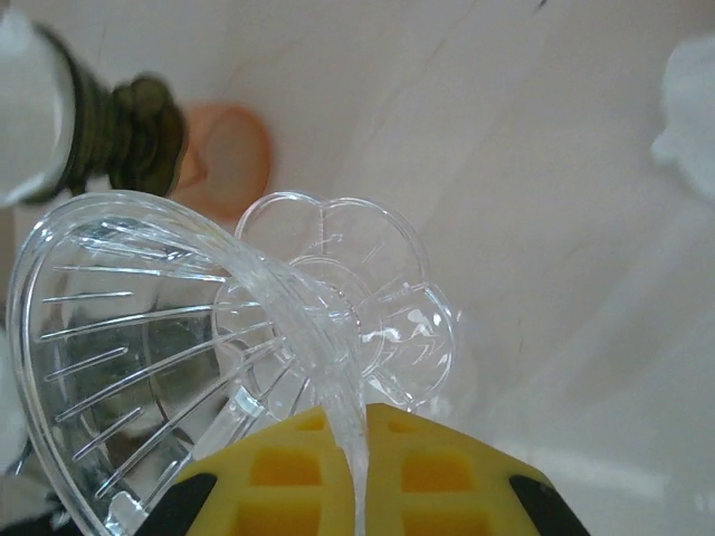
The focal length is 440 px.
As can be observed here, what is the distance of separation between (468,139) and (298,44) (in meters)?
0.169

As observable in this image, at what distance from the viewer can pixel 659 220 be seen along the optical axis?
0.250 m

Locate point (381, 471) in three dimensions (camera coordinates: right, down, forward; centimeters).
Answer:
(0.4, 3.0, 6.5)

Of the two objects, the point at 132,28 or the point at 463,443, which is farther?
the point at 132,28

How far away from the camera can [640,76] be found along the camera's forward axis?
0.824 feet

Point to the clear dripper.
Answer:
(168,335)

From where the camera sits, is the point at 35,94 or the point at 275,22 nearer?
the point at 35,94

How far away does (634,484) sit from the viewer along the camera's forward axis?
0.263 meters

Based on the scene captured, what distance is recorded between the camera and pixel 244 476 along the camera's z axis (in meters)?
0.063

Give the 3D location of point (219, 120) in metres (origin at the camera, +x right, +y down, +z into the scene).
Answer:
(-0.124, -0.135, 0.400)

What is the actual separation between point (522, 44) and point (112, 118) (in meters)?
0.263

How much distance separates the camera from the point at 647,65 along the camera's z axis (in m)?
0.250

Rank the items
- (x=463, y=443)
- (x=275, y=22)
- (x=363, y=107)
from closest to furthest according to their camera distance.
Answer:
(x=463, y=443) → (x=363, y=107) → (x=275, y=22)

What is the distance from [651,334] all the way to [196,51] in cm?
43.9

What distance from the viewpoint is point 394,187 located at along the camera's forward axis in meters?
0.328

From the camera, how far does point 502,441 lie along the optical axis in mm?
299

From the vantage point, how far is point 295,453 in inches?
2.79

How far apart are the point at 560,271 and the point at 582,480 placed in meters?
0.133
